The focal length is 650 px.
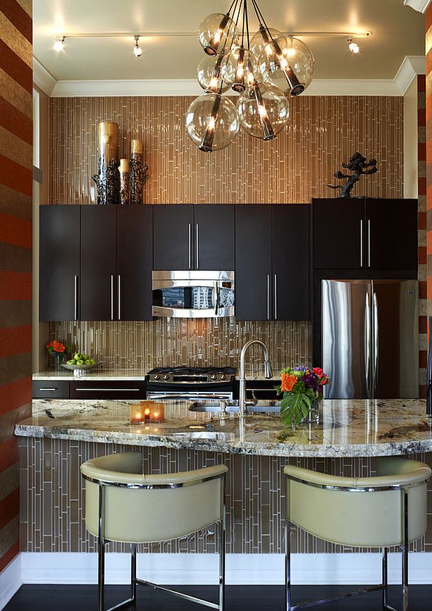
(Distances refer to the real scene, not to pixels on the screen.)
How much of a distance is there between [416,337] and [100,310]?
8.62ft

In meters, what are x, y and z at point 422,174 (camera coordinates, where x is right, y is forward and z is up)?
(1.68, 5.31, 1.07)

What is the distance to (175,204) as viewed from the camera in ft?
18.8

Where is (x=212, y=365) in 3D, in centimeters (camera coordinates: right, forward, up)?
(-3, 589, -54)

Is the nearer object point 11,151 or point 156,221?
point 11,151

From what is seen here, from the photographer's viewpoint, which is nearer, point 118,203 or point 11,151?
point 11,151

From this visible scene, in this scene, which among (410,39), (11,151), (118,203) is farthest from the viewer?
(118,203)

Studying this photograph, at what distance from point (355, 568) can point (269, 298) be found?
2.71 m

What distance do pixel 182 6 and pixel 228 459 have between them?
2.91 meters

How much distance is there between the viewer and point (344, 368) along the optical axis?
5126mm

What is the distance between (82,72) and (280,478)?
395 centimetres

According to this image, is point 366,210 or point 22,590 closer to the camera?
point 22,590

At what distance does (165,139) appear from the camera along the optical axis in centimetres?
593

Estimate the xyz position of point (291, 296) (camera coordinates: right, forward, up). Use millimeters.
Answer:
(640, 5527, 77)

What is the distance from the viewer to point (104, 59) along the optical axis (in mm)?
5276

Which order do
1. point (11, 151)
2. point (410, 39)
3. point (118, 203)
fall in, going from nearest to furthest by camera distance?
point (11, 151), point (410, 39), point (118, 203)

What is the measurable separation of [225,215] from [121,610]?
3.40 m

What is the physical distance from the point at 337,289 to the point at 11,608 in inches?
129

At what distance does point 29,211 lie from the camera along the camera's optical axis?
3.48m

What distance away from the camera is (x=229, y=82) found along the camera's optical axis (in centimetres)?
293

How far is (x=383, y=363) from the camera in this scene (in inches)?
202

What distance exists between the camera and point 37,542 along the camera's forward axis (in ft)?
10.9

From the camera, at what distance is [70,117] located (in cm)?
595
